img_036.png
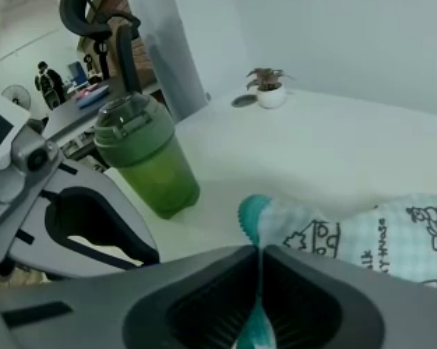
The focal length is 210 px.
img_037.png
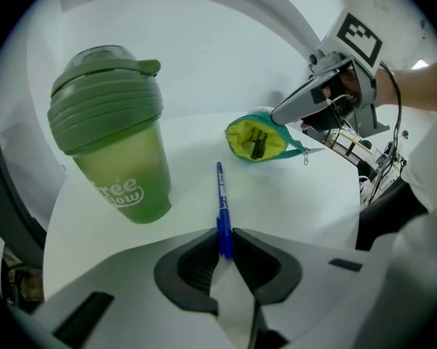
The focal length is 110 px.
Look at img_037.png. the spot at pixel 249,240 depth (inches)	3.0
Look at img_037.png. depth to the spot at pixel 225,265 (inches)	3.6
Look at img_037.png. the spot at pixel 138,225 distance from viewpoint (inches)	4.2
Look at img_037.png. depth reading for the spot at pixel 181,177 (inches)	6.7
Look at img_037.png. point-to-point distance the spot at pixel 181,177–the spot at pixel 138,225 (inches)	3.5
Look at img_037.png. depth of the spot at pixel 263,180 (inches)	6.8
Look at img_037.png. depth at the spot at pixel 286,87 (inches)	27.0
